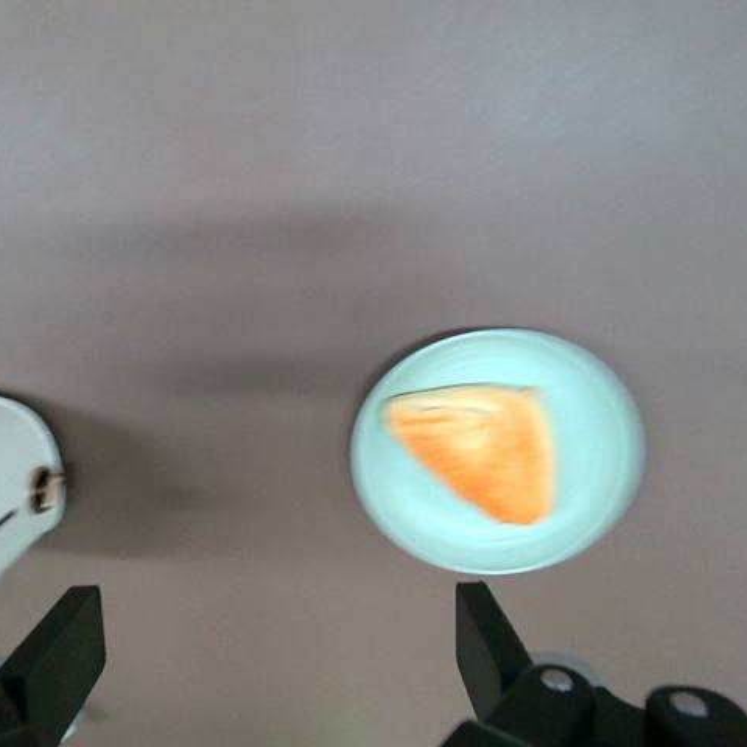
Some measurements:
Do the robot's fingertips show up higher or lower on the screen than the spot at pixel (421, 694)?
In the picture, the robot's fingertips appear higher than the spot at pixel (421, 694).
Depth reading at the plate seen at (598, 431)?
Maybe 43.7 cm.
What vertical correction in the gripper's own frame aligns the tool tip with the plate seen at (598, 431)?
Shift 2.5 cm down.
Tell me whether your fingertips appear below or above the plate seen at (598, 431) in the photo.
The fingertips appear below the plate seen at (598, 431) in the photo.
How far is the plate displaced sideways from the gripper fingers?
About 21.0 cm to the right.
